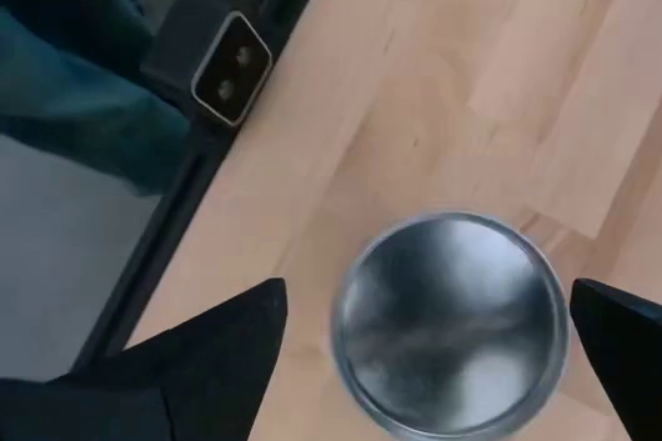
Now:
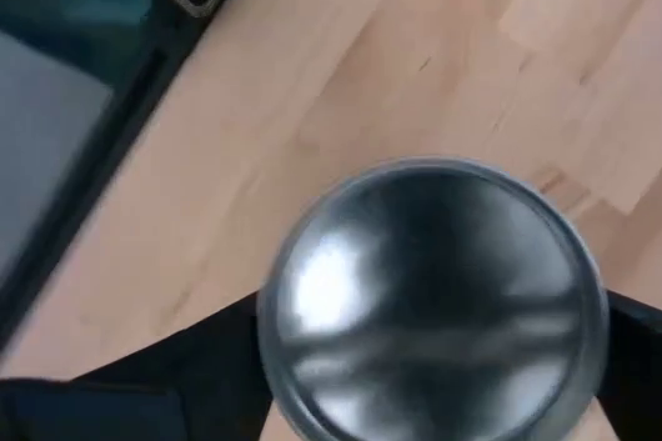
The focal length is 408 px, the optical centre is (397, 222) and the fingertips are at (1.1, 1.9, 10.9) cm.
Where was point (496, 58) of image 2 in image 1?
[470, 130]
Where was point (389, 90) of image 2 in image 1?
[389, 166]
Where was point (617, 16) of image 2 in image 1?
[558, 90]
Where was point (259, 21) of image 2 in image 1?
[279, 125]
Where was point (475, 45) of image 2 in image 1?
[453, 123]
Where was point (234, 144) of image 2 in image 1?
[268, 223]
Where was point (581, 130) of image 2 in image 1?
[545, 178]
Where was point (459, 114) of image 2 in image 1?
[448, 176]
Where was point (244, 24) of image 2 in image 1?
[267, 128]
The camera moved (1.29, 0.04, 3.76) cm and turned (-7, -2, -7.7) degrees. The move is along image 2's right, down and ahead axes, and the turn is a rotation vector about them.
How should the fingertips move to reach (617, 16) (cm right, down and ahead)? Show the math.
Match in image 1: (558, 90)
Lens distortion: small
Without the rotation = (558, 90) rotated by (7, 2, 7.7) degrees = (603, 56)
Parallax in y = 56 - 16 = 40 px
Pixels from centre = 56 - 222 = -166 px
Depth = (focal length * move down - pixels from centre * move ahead) / parallax = (408 * 0.04 - (-166) * 3.76) / 40 = (16.32 - (-624.16)) / 40 = 640.48 / 40 = 16.0 cm
Right of the camera: about 8.8 cm
Down from the camera: about -8.2 cm
From the fingertips = (right, down, depth) - fingertips = (8.8, -8.2, 16.0) - (1.1, 1.9, 10.9) = (7.7, -10.1, 5.1) cm
Would closing now pinch that exact spot? no
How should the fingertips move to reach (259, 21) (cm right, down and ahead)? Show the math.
Match in image 1: (279, 125)
Lens distortion: small
Without the rotation = (279, 125) rotated by (7, 2, 7.7) degrees = (308, 57)
Parallax in x = 308 - 259 = 49 px
Pixels from centre = 308 - 397 = -89 px
Depth = (focal length * move right - pixels from centre * move ahead) / parallax = (408 * 1.29 - (-89) * 3.76) / 49 = (526.32 - (-334.64)) / 49 = 860.96 / 49 = 17.6 cm
Right of the camera = (x - centre x) * depth / focal length = (259 - 397) * 17.6 / 408 = -6.0 cm
Down from the camera = (y - centre y) * depth / focal length = (21 - 222) * 17.6 / 408 = -8.7 cm
From the fingertips = (right, down, depth) - fingertips = (-6.0, -8.7, 17.6) - (1.1, 1.9, 10.9) = (-7.1, -10.6, 6.7) cm
Would closing now pinch that exact spot? no
